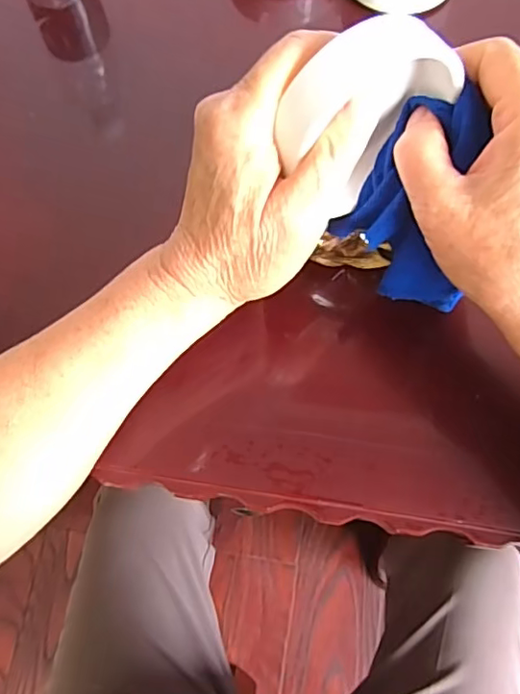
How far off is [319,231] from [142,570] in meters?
0.42

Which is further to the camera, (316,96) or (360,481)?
(360,481)

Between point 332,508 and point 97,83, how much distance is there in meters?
0.51

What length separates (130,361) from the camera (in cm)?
27.1

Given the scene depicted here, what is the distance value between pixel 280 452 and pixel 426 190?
0.15 metres

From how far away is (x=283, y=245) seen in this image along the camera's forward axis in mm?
238

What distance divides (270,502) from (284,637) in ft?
2.50

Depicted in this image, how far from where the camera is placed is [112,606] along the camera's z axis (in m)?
0.53

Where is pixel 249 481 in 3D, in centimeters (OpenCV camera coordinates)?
(-0.6, 7.2, 30.7)

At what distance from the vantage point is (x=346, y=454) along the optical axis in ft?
1.02

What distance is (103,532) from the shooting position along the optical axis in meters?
0.56

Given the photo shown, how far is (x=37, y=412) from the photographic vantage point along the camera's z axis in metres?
0.26

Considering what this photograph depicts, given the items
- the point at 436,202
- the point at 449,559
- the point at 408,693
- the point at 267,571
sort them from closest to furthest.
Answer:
the point at 436,202, the point at 408,693, the point at 449,559, the point at 267,571

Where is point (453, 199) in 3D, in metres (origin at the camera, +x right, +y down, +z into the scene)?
(0.079, -0.060, 0.237)

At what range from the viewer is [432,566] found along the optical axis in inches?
22.94

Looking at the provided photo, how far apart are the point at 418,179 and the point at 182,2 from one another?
0.44 meters

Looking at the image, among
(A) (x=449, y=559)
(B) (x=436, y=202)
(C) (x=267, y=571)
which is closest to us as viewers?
(B) (x=436, y=202)

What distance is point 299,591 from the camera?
3.187 feet

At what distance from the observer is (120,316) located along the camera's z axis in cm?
26.1

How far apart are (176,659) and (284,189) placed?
1.539ft

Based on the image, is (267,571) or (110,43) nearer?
(110,43)

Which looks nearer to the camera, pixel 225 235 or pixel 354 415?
pixel 225 235

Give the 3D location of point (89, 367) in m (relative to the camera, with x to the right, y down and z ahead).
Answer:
(-0.078, 0.010, 0.263)
